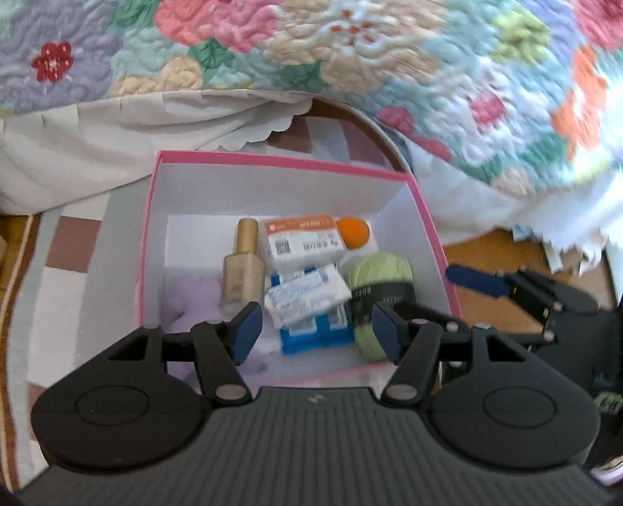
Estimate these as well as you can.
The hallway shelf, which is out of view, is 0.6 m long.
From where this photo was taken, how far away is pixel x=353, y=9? The depth is 17.9 cm.
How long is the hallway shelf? 0.6 m
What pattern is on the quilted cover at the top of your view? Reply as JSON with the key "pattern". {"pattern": "floral"}
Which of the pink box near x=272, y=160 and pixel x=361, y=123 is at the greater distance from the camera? Pixel x=361, y=123 is the more distant one.
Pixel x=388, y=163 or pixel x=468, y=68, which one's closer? Pixel x=468, y=68, I think.
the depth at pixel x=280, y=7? The depth is 18.9 cm.
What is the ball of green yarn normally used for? Knitting or crocheting
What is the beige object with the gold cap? It is a small cosmetic bottle that looks like liquid foundation.
